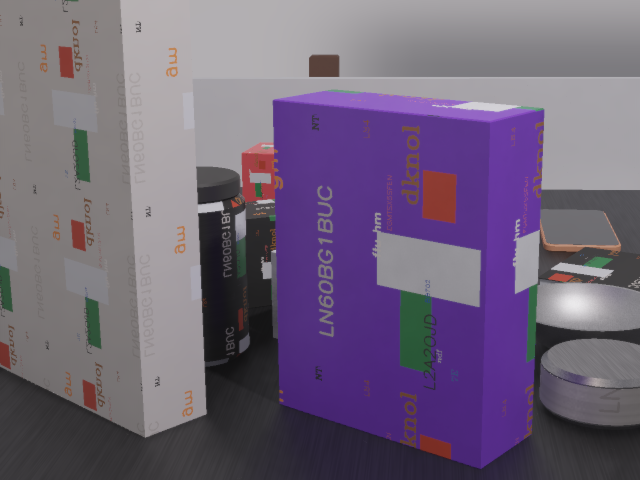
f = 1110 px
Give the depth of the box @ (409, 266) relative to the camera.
671 millimetres
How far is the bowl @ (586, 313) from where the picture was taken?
912 millimetres
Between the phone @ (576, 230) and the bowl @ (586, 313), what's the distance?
292 millimetres
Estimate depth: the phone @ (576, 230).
1191 millimetres
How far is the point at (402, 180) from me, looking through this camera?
661 millimetres
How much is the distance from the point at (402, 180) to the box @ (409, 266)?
53 millimetres
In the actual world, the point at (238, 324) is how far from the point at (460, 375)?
231 millimetres
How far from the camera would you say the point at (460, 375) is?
664 millimetres
